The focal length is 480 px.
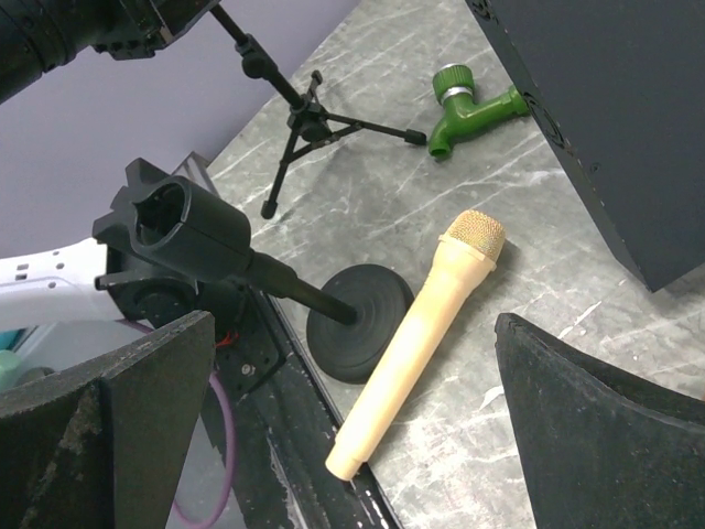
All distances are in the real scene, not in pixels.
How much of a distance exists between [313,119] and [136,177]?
0.261 m

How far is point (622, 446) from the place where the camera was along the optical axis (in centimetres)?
7.2

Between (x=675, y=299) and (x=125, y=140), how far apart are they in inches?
25.97

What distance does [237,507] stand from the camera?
0.433 m

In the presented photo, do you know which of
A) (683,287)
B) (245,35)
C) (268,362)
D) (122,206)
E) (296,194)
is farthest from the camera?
(296,194)

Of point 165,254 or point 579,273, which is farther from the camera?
point 579,273

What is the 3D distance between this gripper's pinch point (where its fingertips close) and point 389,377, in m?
0.233

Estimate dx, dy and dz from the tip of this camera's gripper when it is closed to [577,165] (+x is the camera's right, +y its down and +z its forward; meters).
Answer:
(0.119, -0.070, 0.099)

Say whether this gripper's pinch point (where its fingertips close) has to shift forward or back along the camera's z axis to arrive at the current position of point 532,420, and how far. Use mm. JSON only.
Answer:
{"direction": "back", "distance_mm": 37}

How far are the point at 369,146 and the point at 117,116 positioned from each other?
1.157ft

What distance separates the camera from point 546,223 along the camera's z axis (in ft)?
1.238

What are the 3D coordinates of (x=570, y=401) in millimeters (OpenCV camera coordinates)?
(43, 27, 91)

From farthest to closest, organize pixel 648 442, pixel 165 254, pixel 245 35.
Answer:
1. pixel 245 35
2. pixel 165 254
3. pixel 648 442

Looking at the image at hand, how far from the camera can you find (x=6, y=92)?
27.4 centimetres

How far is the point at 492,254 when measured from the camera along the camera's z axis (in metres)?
0.359

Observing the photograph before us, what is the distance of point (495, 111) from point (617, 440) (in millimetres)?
399

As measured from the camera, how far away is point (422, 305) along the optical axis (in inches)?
14.57

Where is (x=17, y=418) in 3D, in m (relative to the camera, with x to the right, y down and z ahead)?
(-0.048, 0.022, 0.070)

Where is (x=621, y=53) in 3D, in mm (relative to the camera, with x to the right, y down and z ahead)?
(126, -99, 217)

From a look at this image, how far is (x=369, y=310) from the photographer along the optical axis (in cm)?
42.0

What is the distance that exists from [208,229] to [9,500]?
0.175 metres

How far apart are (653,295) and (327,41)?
1.699 ft

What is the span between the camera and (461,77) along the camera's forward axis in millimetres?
443

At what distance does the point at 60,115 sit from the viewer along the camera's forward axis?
23.76 inches

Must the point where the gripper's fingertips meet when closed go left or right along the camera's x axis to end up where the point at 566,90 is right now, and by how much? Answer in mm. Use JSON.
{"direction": "right", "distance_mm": 103}

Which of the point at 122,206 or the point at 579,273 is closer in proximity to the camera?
the point at 122,206

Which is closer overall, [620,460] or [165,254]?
[620,460]
